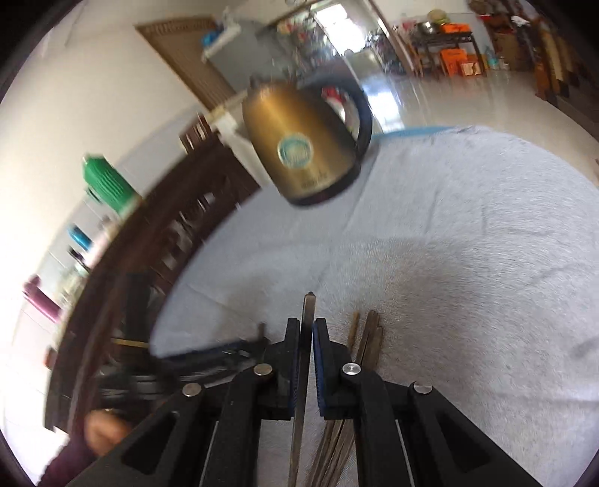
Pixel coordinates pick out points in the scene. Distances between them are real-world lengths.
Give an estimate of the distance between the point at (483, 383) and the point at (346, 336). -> Close to 132 mm.
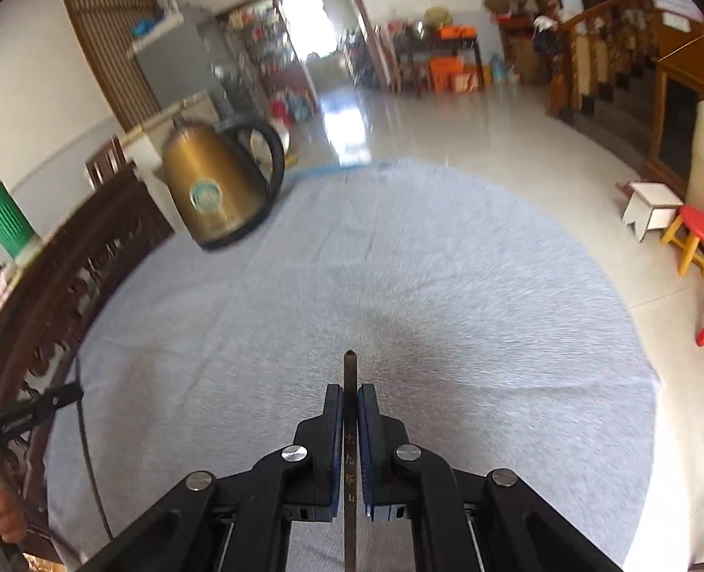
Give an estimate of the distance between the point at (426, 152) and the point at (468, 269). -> Close to 1897 mm.
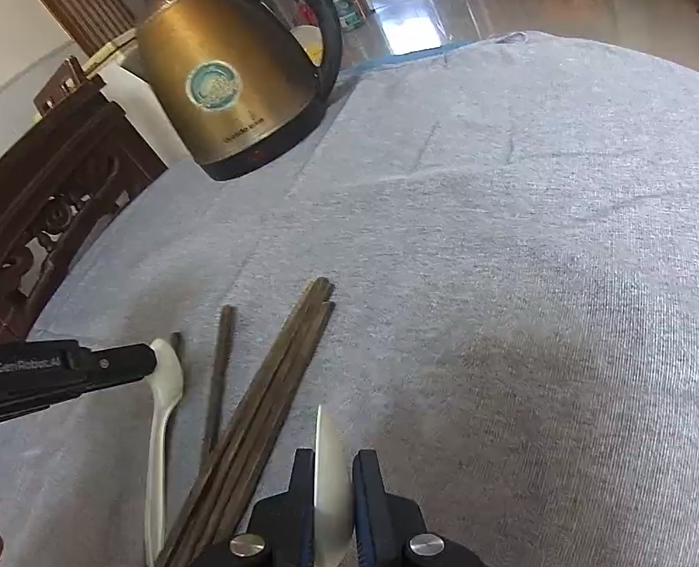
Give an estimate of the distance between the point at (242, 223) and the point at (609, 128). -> Close to 293 mm.
